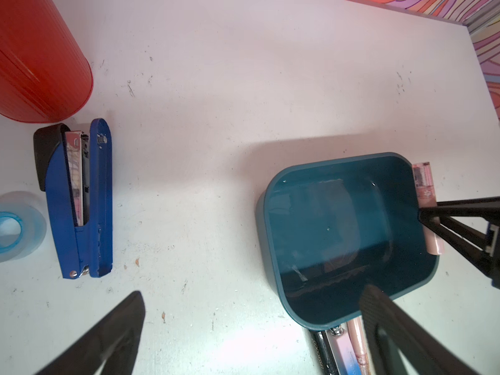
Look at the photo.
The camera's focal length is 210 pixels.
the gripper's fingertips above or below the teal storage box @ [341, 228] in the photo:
below
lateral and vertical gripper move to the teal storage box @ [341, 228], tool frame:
14.5 centimetres right and 11.0 centimetres down
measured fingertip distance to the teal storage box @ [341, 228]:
26.4 centimetres
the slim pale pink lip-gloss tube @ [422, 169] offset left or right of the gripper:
21.6 centimetres right
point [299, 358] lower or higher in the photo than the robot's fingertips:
lower
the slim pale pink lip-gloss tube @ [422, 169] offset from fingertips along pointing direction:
17.2 centimetres
